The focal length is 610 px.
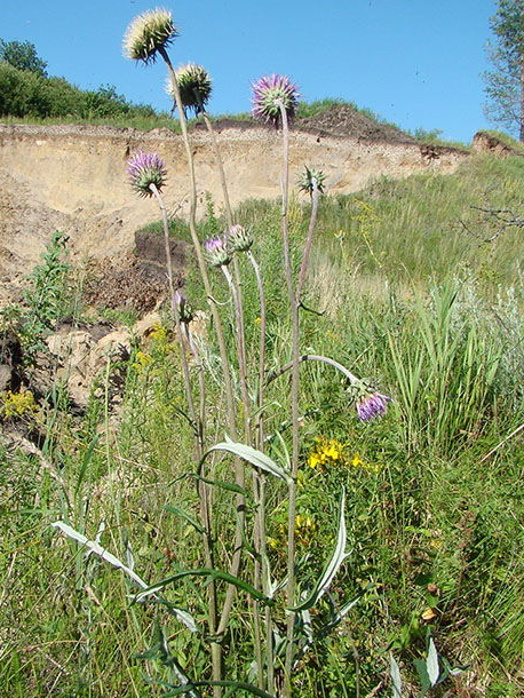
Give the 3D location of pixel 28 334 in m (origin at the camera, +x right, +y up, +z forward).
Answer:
(-2.24, 0.14, 5.68)

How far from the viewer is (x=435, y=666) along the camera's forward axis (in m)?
1.30

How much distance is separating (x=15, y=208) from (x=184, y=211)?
4.47 meters

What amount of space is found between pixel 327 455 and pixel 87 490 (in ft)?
3.16

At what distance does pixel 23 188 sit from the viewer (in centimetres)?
1577

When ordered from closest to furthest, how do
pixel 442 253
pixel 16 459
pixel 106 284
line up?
pixel 16 459, pixel 442 253, pixel 106 284

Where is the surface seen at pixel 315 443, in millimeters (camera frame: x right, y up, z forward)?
(207, -374, 2428)

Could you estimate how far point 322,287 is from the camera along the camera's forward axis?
587 centimetres

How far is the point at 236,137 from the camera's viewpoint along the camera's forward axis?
57.6 feet

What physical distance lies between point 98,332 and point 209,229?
1884 mm

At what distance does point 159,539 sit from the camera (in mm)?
2074

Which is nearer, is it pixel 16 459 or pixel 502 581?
pixel 502 581

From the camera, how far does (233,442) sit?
43.6 inches

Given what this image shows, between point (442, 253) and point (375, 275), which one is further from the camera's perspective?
point (442, 253)

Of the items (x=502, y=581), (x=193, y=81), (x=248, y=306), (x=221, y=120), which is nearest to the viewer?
(x=193, y=81)

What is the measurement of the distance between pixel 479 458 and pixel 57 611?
199 centimetres

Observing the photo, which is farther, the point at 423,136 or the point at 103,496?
the point at 423,136

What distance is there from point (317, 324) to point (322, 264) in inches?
117

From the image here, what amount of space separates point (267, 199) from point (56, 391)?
13.5 metres

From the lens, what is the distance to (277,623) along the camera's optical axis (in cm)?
157

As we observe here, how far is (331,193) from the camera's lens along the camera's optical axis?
15790 mm

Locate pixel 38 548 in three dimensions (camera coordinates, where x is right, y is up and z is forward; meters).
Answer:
(-0.77, -0.68, 2.03)

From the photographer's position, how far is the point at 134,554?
6.28 ft
